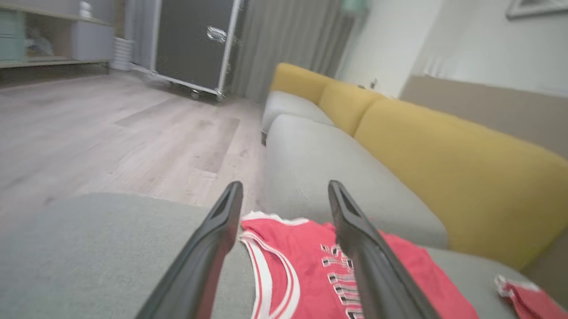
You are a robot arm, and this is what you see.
pixel column 355, row 99 distance from viewpoint	178 cm
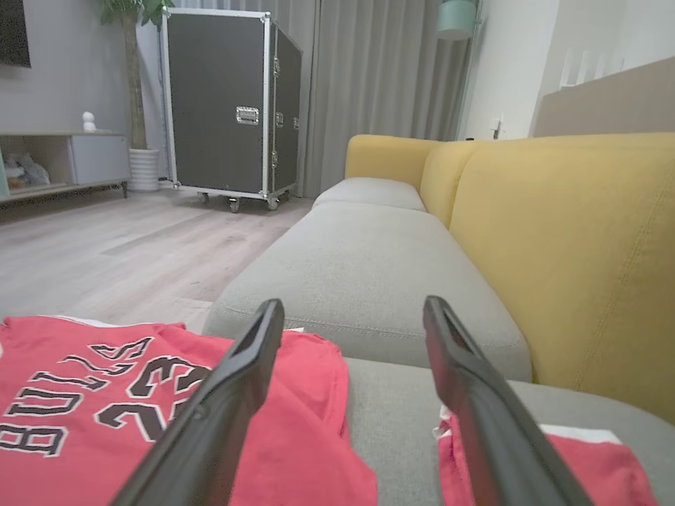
pixel column 501, row 121 distance from viewpoint	200 cm
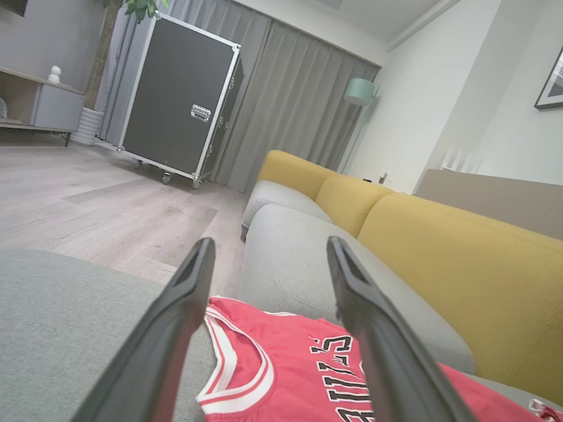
pixel column 107, row 183 distance from viewpoint	188 cm
